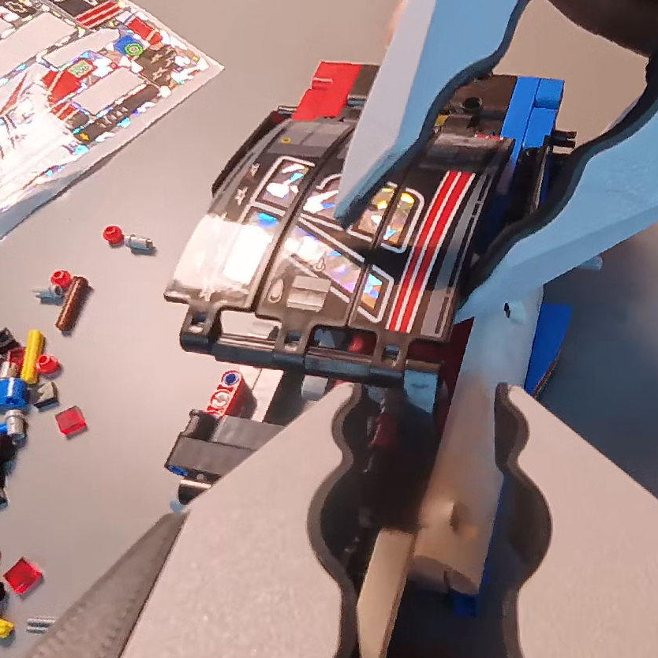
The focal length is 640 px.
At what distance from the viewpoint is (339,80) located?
24.6cm

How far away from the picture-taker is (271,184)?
18.6 centimetres

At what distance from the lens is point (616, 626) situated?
6.6cm

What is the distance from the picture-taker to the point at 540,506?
0.090 meters

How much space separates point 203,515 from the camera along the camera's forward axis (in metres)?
0.095

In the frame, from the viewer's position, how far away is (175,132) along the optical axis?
33.5 cm

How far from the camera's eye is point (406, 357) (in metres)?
0.143

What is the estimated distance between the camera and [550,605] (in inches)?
2.78

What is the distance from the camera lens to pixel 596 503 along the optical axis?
0.088 m
